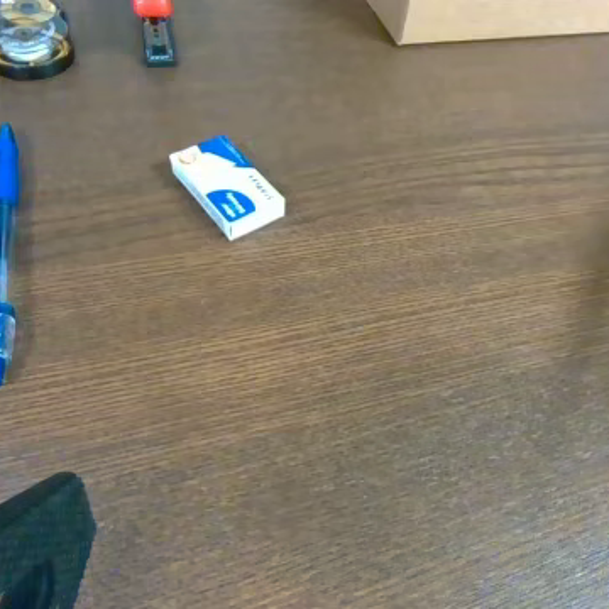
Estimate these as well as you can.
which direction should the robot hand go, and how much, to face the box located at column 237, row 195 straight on Left: 5.8cm; up: 0.7cm
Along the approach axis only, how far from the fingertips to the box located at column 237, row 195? 17.8cm
